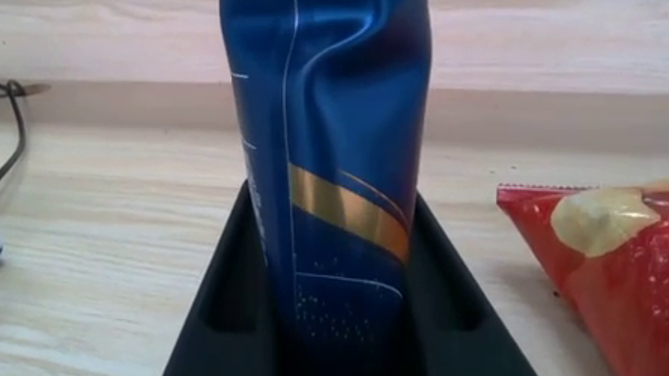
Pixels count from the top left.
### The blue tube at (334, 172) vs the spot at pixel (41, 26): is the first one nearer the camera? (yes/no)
Yes.

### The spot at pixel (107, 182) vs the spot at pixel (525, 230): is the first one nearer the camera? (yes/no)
No.

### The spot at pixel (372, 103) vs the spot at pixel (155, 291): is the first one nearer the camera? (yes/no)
Yes.

